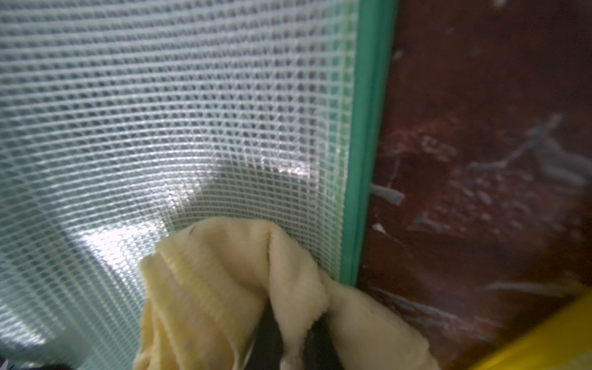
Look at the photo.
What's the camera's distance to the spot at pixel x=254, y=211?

85 millimetres

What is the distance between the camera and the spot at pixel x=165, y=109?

69 millimetres

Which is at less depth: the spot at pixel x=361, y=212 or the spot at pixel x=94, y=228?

The spot at pixel x=361, y=212

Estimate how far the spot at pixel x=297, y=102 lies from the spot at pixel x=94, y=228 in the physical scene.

100 millimetres

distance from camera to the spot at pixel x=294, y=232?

84 millimetres

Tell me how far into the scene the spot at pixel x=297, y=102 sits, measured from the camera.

60 millimetres

